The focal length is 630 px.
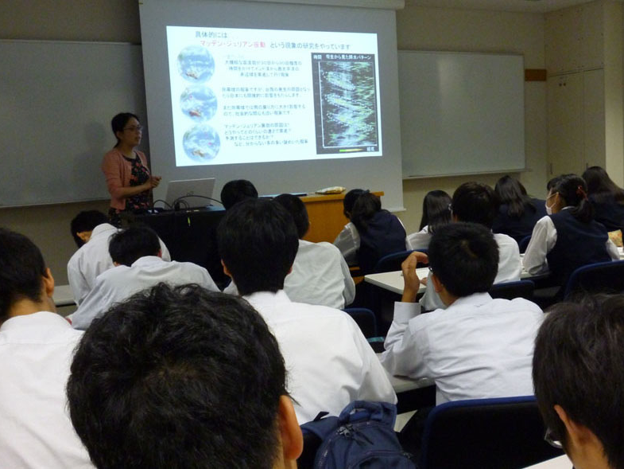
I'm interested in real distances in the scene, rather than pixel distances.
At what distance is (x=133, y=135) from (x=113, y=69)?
0.81 m

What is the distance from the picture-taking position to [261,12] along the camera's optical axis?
19.5 ft

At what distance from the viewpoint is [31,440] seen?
1.22 metres

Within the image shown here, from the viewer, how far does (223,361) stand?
0.62 metres

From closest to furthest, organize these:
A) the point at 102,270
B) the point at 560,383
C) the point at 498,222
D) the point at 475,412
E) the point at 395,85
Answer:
the point at 560,383, the point at 475,412, the point at 102,270, the point at 498,222, the point at 395,85

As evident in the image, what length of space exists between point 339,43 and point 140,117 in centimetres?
211

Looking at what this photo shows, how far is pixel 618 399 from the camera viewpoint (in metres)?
0.82

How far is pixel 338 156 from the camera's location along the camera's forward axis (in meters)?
6.47

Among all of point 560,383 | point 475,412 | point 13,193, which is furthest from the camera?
point 13,193

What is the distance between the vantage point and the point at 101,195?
571 cm

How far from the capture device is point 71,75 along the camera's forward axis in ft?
18.0

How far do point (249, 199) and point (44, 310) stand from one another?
2.51ft

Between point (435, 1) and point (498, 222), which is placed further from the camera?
point (435, 1)

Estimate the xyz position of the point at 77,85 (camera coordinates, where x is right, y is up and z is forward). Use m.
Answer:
(-2.03, 1.29, 5.50)

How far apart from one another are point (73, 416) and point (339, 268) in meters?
2.52

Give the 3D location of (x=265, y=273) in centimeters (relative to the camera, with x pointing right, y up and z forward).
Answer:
(-14, -12, 186)

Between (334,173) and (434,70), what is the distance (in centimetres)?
185

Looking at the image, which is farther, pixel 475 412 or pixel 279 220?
pixel 279 220

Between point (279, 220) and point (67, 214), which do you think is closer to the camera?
point (279, 220)

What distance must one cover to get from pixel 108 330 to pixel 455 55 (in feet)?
23.6

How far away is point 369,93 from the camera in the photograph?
6536mm

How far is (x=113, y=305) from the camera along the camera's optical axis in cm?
74

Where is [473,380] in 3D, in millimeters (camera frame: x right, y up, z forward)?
(449, -405, 1725)
